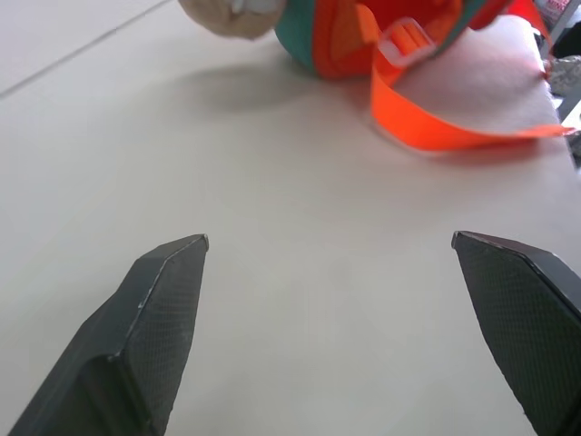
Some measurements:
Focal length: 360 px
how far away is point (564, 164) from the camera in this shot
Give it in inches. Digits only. 10.5
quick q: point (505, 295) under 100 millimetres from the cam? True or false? true
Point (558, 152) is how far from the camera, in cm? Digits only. 27.5
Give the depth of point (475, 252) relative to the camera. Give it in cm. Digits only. 9.1
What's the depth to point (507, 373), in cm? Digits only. 7.7
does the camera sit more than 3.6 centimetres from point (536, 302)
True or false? true
